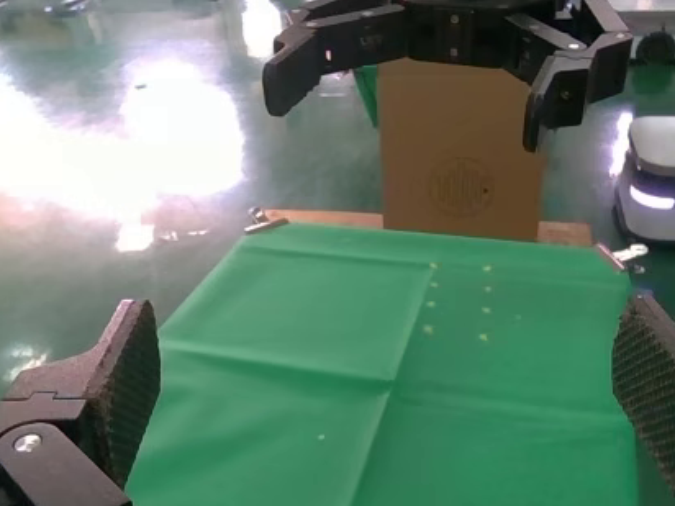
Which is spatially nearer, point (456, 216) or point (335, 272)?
point (335, 272)

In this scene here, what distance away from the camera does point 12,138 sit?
317.6 centimetres

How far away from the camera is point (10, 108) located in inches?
136.76

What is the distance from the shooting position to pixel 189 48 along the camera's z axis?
13.825ft

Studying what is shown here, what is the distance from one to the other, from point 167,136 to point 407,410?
2.59 m

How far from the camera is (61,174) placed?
2859 millimetres

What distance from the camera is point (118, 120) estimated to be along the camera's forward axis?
333.2 cm

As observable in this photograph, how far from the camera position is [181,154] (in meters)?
3.01

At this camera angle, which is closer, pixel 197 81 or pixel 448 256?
pixel 448 256

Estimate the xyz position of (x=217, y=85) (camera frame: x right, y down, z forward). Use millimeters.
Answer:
(-617, -853, 3688)

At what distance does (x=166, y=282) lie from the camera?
2.21m

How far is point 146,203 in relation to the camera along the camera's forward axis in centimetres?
265.6

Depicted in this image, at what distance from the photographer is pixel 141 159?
2969mm

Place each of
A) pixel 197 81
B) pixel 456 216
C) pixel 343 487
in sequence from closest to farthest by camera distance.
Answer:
pixel 343 487 → pixel 456 216 → pixel 197 81

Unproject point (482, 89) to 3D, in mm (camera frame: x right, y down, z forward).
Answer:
(324, -366, 1614)

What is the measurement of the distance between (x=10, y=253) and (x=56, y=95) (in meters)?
1.50

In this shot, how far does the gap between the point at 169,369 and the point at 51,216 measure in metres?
1.91

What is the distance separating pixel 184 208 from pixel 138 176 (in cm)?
35.7

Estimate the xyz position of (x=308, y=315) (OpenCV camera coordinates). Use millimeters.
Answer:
(-39, 85, 968)

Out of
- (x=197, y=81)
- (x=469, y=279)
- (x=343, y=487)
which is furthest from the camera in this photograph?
(x=197, y=81)

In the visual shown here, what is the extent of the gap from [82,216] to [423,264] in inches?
71.89

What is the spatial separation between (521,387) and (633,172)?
1715mm

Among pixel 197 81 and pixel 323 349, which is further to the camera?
pixel 197 81
